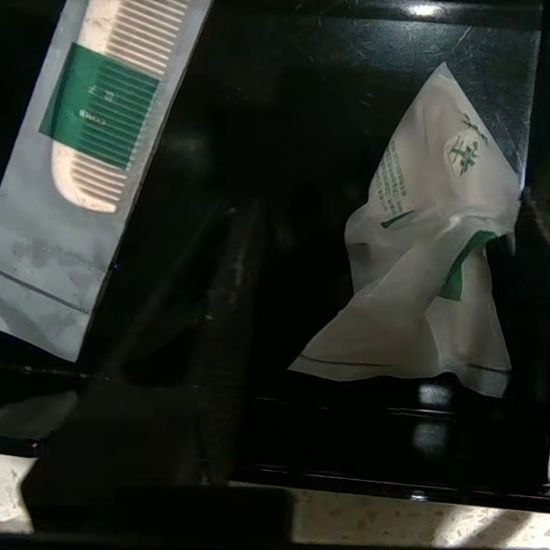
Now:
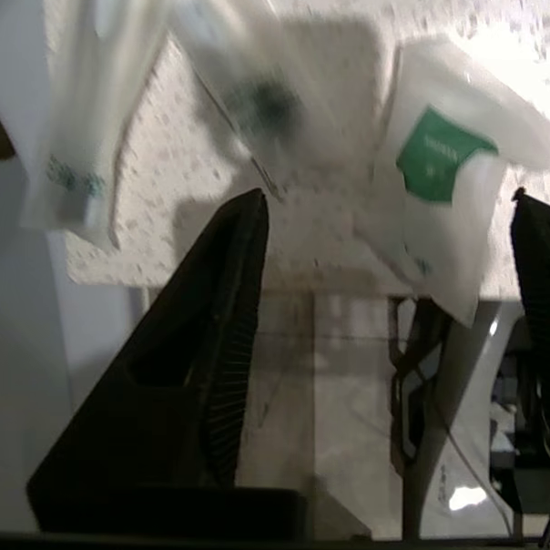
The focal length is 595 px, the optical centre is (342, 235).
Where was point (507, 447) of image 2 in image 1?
out of view
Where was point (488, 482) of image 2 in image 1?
out of view
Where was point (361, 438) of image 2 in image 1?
out of view
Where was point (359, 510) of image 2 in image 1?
out of view
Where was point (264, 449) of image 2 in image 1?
out of view
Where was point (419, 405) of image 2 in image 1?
out of view
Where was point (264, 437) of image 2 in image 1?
out of view
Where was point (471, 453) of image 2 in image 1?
out of view
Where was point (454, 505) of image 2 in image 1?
out of view
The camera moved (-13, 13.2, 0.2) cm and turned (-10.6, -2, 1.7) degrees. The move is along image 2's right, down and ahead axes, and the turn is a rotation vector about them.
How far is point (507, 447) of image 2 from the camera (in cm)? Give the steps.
Same point in image 1: out of view, so can't triangulate
Depth ≈ 97.4 cm
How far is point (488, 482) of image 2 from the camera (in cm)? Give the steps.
Same point in image 1: out of view, so can't triangulate
Depth ≈ 94.9 cm
